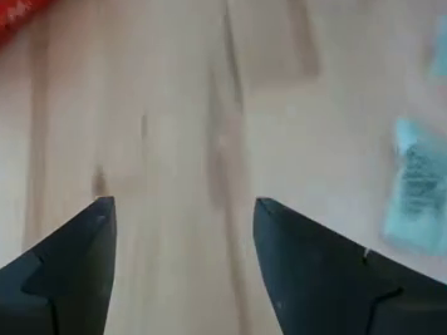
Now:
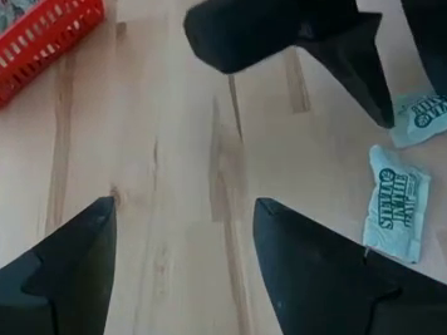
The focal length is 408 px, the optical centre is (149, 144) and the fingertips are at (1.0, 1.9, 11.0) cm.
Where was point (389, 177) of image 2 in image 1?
[417, 156]
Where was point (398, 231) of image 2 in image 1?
[428, 219]
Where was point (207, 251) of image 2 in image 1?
[205, 243]
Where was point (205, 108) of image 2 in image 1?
[200, 76]
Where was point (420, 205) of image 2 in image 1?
out of view
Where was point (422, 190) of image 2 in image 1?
out of view
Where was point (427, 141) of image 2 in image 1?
out of view
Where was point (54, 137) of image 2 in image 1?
[30, 112]
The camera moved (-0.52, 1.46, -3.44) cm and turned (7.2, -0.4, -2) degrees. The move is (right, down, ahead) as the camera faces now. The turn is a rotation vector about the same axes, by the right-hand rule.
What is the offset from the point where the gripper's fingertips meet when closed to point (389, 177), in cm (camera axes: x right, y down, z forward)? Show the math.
Same point in image 1: (417, 156)
Lens distortion: small
With the camera's turn undone = (417, 156) rotated by (-7.2, 0.4, 2) degrees = (423, 218)
Parallax in y = 218 − 177 = 41 px
Pixels from centre = 218 − 144 = 74 px
Depth = (focal length × move down − pixels from centre × move ahead) ÷ parallax = (408 × 1.46 − 74 × (-3.44)) ÷ 41 = (595.68 − (-254.56)) ÷ 41 = 850.24 ÷ 41 = 20.7 cm
Right of the camera ≈ 12.3 cm
Down from the camera ≈ 1.7 cm
Offset = (right, down, depth) − fingertips = (12.3, 1.7, 20.7) − (1.0, 1.9, 11.0) = (11.3, -0.2, 9.7) cm
Between the fingers? no
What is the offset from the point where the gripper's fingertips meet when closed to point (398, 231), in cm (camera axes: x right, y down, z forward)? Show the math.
Same point in image 1: (428, 219)
Lens distortion: small
With the camera's turn undone = (428, 219) rotated by (-7.2, 0.4, 2) degrees = (438, 284)
Parallax in y = 284 − 231 = 53 px
Pixels from centre = 284 − 144 = 140 px
Depth = (focal length × move down − pixels from centre × move ahead) ÷ parallax = (408 × 1.46 − 140 × (-3.44)) ÷ 53 = (595.68 − (-481.6)) ÷ 53 = 1077.28 ÷ 53 = 20.3 cm
Right of the camera ≈ 12.5 cm
Down from the camera ≈ 4.4 cm
Offset = (right, down, depth) − fingertips = (12.5, 4.4, 20.3) − (1.0, 1.9, 11.0) = (11.5, 2.5, 9.3) cm
Between the fingers? no
